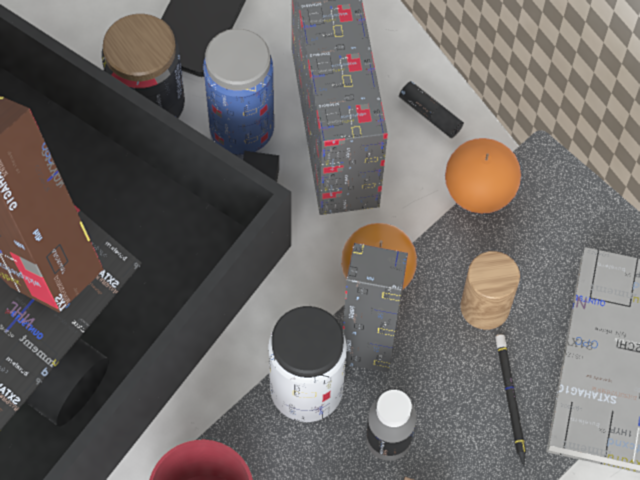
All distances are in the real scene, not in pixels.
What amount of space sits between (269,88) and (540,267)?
0.316m

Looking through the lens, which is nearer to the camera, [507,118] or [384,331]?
[384,331]

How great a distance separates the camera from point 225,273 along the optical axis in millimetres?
1480

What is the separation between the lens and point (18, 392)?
1.414 metres

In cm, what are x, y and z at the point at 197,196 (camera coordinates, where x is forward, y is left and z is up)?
(164.1, 12.1, 4.3)

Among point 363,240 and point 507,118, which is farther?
point 507,118

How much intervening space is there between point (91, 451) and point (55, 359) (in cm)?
8.5

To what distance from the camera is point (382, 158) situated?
1546 mm

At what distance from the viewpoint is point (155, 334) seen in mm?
1580

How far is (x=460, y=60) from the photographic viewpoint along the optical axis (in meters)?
2.385

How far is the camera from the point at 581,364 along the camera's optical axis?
1.552 m

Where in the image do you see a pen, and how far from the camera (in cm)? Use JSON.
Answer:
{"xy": [511, 397], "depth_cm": 155.1}

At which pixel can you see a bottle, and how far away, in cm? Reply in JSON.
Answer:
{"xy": [391, 425], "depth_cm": 146.0}

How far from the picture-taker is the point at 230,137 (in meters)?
1.629

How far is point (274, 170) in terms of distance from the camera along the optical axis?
162.6 cm

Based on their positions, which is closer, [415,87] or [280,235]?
[280,235]

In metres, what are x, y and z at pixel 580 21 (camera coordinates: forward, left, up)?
(1.997, -0.314, 0.263)

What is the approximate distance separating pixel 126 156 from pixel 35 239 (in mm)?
334

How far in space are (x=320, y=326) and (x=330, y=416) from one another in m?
0.137
